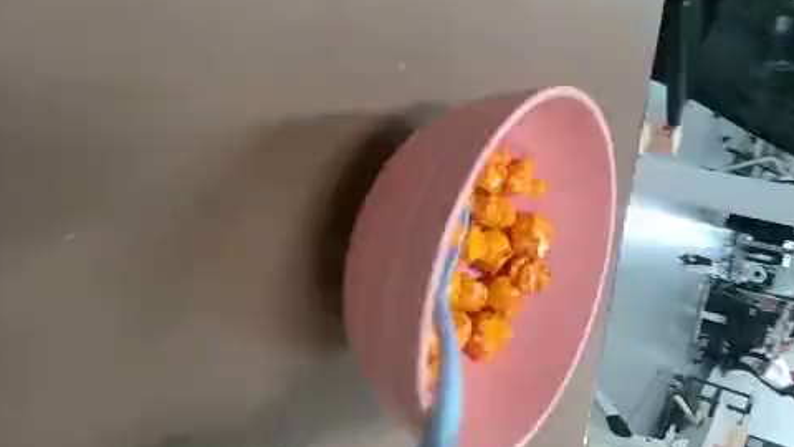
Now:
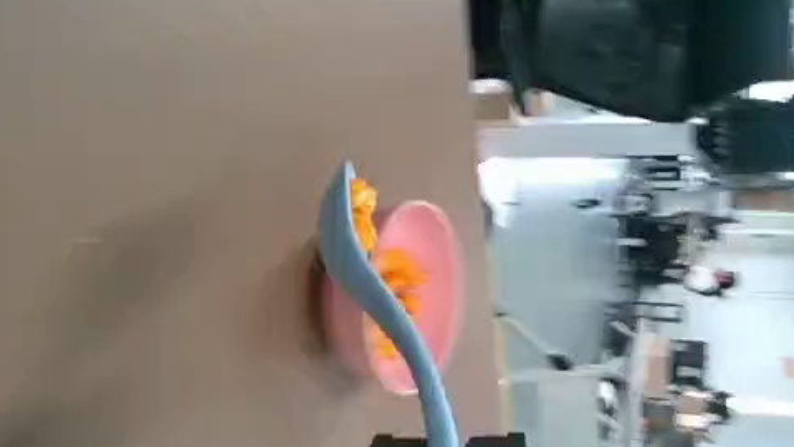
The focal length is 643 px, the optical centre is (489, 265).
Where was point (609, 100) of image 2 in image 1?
[778, 132]
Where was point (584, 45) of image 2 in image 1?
[757, 66]
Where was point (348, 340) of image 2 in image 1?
[383, 325]
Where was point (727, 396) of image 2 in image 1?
out of view
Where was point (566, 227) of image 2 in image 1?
[651, 284]
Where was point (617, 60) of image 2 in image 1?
out of view
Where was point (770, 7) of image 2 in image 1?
out of view
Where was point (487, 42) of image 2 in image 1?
hidden
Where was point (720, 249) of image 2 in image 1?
out of view
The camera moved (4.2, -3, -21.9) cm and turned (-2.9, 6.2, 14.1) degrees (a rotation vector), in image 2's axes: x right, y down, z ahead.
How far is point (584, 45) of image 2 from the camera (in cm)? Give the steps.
Match in image 1: (757, 66)
Lens distortion: small
Without the rotation = (757, 66) rotated by (2.9, -6.2, -14.1) degrees = (625, -13)
Disparity in y = -13 − 45 = -58 px
Pixels from centre = -13 − 265 = -278 px
Depth = (focal length × move down − pixels from centre × move ahead) / disparity = (643 × (-3) − (-278) × (-21.9)) / (-58) = (-1929 − 6088.2) / (-58) = -8017.2 / (-58) = 138.2 cm
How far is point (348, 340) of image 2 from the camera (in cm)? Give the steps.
Match in image 1: (383, 325)
Lens distortion: small
Without the rotation = (383, 325) rotated by (2.9, -6.2, -14.1) degrees = (326, 327)
Disparity in x = 326 − 348 = -22 px
Pixels from centre = 326 − 489 = -163 px
Depth = (focal length × move right − pixels from centre × move ahead) / disparity = (643 × 4.2 − (-163) × (-21.9)) / (-22) = (2700.6 − 3569.7) / (-22) = -869.1 / (-22) = 39.5 cm
